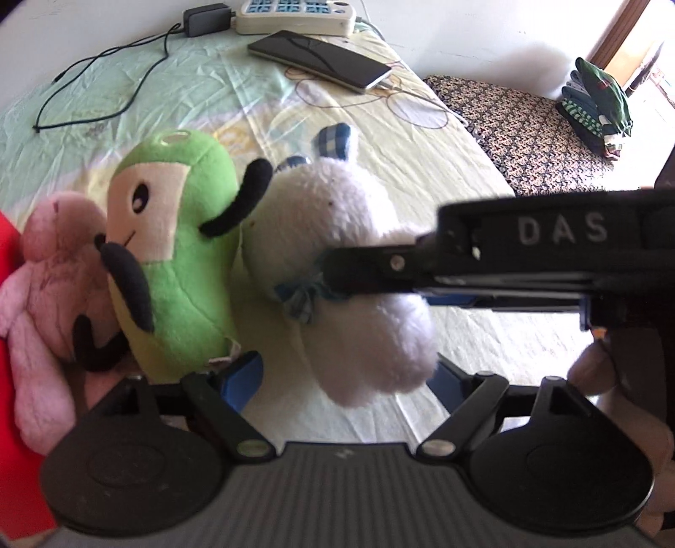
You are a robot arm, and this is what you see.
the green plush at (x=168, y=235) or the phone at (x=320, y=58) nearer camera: The green plush.
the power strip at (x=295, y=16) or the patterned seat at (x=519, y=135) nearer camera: The power strip.
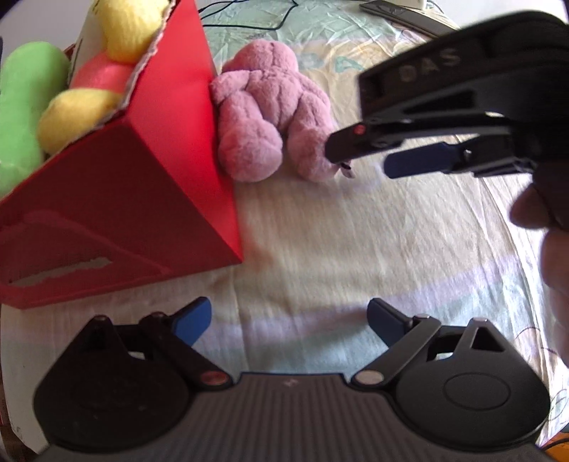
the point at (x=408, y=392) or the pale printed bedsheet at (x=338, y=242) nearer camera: The point at (x=408, y=392).
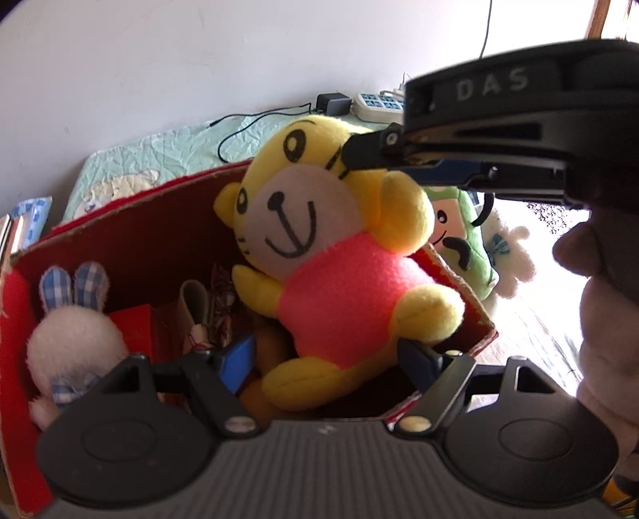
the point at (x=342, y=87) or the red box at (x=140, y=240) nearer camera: The red box at (x=140, y=240).
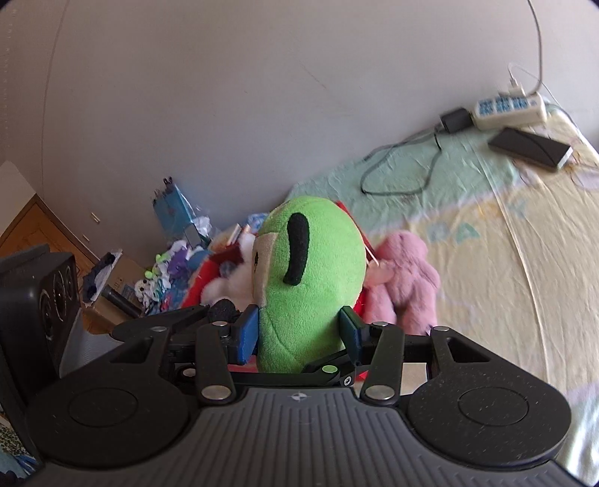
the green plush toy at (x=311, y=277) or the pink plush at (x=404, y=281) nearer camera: The green plush toy.
